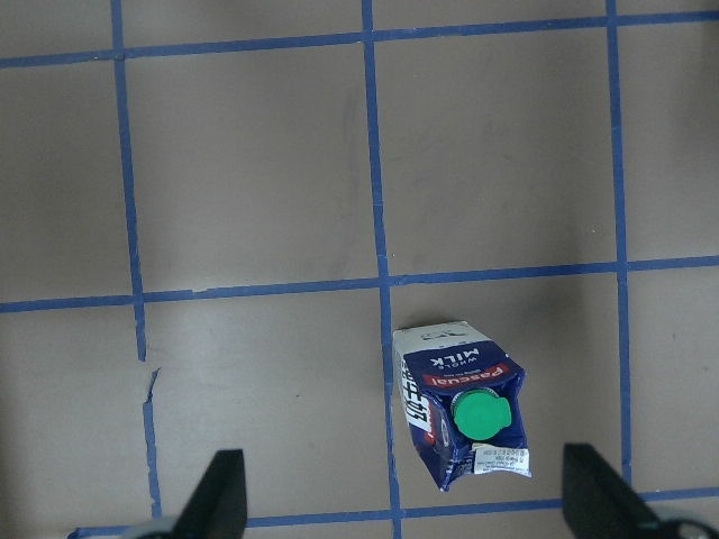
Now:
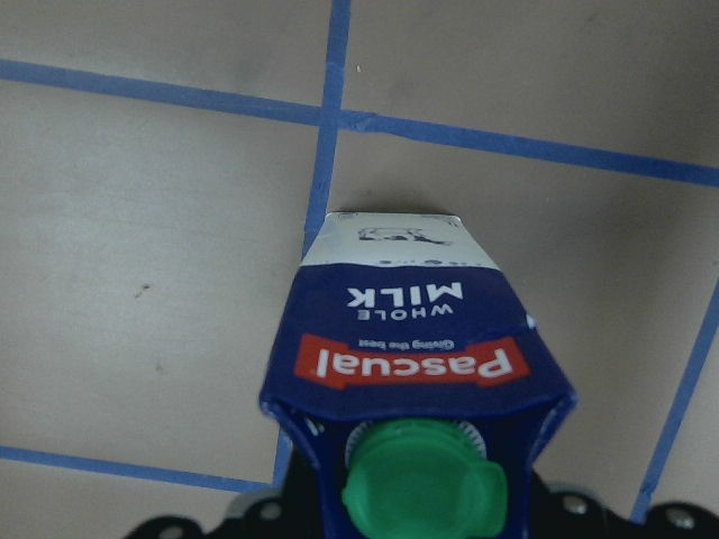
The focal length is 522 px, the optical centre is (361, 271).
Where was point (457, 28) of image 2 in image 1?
[439, 225]
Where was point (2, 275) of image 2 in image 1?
[214, 407]
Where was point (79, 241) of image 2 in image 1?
[257, 378]
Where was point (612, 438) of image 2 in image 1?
[593, 432]
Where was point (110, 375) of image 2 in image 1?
[281, 457]
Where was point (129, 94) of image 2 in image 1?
[278, 292]
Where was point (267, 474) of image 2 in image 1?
[386, 503]
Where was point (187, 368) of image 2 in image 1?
[327, 442]
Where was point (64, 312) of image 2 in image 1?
[251, 422]
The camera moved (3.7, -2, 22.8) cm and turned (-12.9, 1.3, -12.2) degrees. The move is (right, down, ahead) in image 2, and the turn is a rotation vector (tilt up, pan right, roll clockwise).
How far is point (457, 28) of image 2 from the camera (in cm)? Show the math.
Same point in image 1: (439, 225)
Lens distortion: small
Without the rotation = (439, 225) rotated by (12.9, -1.3, 12.2) degrees = (451, 121)
Shift in y = 121 − 28 = 93 px
Pixels from centre = 121 − 271 = -150 px
Depth = (focal length × move down − pixels from centre × move ahead) ÷ shift = (522 × (-2) − (-150) × 22.8) ÷ 93 = (-1044 − (-3420)) ÷ 93 = 2376 ÷ 93 = 25.5 cm
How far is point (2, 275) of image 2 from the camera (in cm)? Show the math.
Same point in image 1: (214, 407)
Lens distortion: small
Without the rotation = (214, 407) rotated by (12.9, -1.3, 12.2) degrees = (192, 254)
Shift in x = 192 − 2 = 190 px
Pixels from centre = 192 − 361 = -169 px
Depth = (focal length × move right − pixels from centre × move ahead) ÷ shift = (522 × 3.7 − (-169) × 22.8) ÷ 190 = (1931.4 − (-3853.2)) ÷ 190 = 5784.6 ÷ 190 = 30.4 cm
